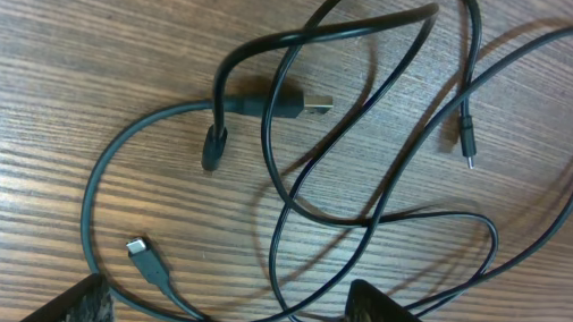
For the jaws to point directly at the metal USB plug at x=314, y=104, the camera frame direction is up.
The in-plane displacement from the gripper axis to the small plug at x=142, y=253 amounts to 4.3 cm to the left and 4.5 cm down.
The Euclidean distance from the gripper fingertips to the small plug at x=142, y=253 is 9.5 cm.
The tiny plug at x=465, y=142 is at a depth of 19.1 cm.
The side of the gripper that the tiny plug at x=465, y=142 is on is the right.
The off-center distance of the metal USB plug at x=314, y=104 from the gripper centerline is 3.7 cm to the right.
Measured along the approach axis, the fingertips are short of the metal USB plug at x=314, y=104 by 9.0 cm.
